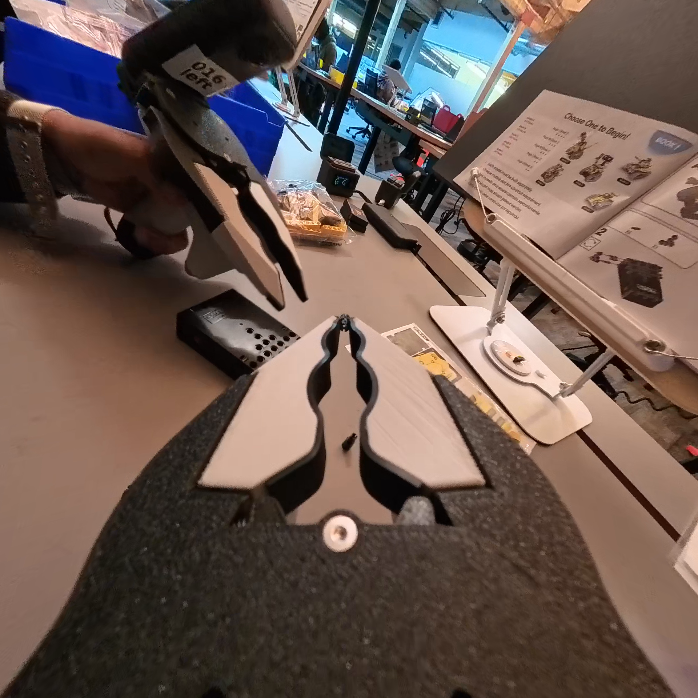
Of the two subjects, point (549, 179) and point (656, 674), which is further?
point (549, 179)

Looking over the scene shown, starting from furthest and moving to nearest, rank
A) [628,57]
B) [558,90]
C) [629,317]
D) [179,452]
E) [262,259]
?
[558,90] → [628,57] → [629,317] → [262,259] → [179,452]

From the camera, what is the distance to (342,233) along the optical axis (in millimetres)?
432

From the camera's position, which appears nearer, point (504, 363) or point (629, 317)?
point (629, 317)

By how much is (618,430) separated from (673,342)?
25.6cm

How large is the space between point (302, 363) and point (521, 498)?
71mm

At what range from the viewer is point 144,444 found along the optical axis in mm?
171

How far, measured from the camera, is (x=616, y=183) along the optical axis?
0.869ft

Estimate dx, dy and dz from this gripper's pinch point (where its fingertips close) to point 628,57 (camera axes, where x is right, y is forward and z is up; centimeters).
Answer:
(27.2, 13.2, 26.8)

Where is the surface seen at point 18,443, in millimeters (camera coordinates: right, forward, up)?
(-168, 149, -48)

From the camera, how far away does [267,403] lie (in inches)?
3.35

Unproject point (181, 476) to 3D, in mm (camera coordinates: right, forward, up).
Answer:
(-37, 65, -28)

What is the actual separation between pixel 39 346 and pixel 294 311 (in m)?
0.189

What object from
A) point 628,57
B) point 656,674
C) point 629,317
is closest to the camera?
point 656,674

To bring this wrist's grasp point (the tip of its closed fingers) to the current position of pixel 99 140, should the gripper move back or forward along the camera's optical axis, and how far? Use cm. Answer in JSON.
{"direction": "forward", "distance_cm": 5.2}

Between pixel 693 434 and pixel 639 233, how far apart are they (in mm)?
3346

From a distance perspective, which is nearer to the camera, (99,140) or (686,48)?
(99,140)

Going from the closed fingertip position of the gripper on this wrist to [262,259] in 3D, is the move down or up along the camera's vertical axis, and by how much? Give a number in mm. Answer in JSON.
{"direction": "up", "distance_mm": 47}

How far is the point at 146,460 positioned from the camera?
16.6 centimetres

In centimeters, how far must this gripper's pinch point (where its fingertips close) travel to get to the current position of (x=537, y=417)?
30.7

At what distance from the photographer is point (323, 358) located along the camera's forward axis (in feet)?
0.339

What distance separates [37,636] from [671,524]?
510mm

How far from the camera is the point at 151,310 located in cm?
23.6

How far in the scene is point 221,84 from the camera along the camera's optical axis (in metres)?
0.205

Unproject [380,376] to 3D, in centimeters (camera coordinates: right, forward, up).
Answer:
(1.0, 9.7, -0.9)

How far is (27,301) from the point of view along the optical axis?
7.92 inches

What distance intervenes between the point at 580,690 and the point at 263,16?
10.61 inches
